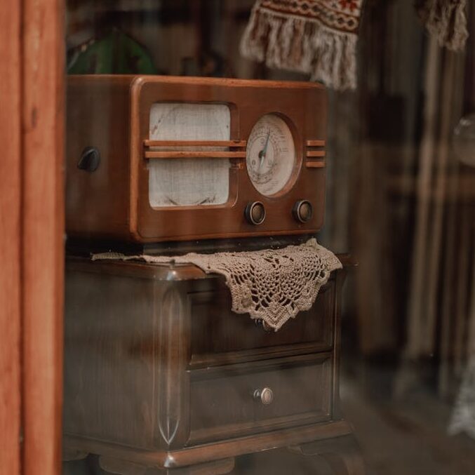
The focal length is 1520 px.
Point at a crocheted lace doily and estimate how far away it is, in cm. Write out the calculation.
Position in the image: (262, 276)
Edges: (92, 257), (323, 283)
Size in the image = √((323 − 92)² + (283 − 257)²) = 232 px
True size ≈ 46.7 cm
Distance from the camera = focal length × true size / size in the image = 1520 × 46.7 / 232 = 306.0 cm
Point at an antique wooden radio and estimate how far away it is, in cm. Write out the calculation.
Position in the image: (192, 158)
Edges: (68, 158), (323, 158)
Size in the image = 323 − 68 = 255 px
True size ≈ 50.3 cm
Distance from the camera = focal length × true size / size in the image = 1520 × 50.3 / 255 = 299.8 cm
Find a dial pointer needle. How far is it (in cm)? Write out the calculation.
Position in the image: (264, 149)
Edges: (259, 167), (269, 128)
Size in the image = √((269 − 259)² + (167 − 128)²) = 40 px
True size ≈ 8.1 cm
Distance from the camera = focal length × true size / size in the image = 1520 × 8.1 / 40 = 307.8 cm
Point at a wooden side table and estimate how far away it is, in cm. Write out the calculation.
Position in the image: (194, 374)
Edges: (66, 346), (337, 403)
Size in the image = √((337 − 66)² + (403 − 346)²) = 277 px
True size ≈ 54.1 cm
Distance from the camera = focal length × true size / size in the image = 1520 × 54.1 / 277 = 296.9 cm
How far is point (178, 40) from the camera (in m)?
2.957
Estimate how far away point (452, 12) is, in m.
3.129
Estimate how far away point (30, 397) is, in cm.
277.1
